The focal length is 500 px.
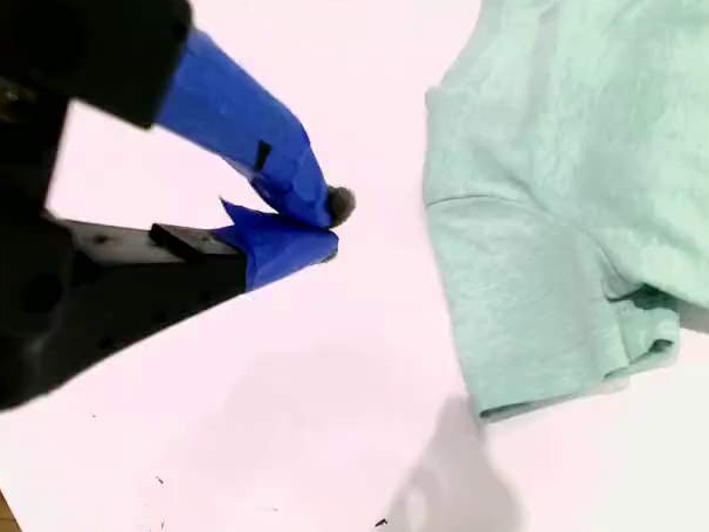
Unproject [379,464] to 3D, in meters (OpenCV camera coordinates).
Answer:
(0.009, 0.074, 0.174)

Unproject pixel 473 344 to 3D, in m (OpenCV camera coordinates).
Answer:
(0.038, 0.027, 0.159)

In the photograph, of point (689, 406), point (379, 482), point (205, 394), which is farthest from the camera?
point (205, 394)

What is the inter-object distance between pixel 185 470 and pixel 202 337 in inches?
2.58

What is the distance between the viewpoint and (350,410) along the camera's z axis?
0.617 feet

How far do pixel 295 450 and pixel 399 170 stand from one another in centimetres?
12.9

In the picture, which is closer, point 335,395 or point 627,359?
point 627,359

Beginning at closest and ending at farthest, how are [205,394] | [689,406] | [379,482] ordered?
[689,406]
[379,482]
[205,394]

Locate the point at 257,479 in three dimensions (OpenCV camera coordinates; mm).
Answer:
(-38, 94, 208)

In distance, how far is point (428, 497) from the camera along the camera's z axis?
0.160m

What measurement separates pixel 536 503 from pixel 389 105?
17.2 cm

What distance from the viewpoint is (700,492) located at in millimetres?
117

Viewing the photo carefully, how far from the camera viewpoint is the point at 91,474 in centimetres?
28.0

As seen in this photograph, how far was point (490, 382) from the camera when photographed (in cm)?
15.3

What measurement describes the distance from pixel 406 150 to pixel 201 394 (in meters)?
0.157

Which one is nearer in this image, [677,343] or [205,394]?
[677,343]

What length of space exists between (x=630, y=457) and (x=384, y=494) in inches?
3.08

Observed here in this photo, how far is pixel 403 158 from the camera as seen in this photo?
0.205m

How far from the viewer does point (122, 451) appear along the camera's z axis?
0.891ft

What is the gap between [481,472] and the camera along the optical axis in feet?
0.495

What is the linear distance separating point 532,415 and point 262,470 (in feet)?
0.379

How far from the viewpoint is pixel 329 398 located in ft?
0.643
